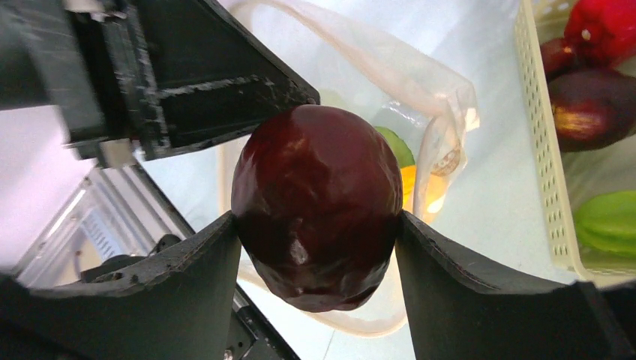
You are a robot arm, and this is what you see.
### In a depth map where nearer surfaces are rendered brighter, which of the red pepper near (599, 33) or the dark purple fruit near (316, 185) would appear darker?
the red pepper

### Does the red pepper near (599, 33) fail to be farther from the camera than the dark purple fruit near (316, 185)?
no

### If I crop a thin strip at a time from the right side, which of the dark purple fruit near (316, 185) or the red pepper near (599, 33) stays in the picture longer?
the dark purple fruit

### Suppose the dark purple fruit near (316, 185) leans over sideways onto the red pepper near (599, 33). Which side of the dark purple fruit near (316, 185) should be propped, right or left, camera's view?
right

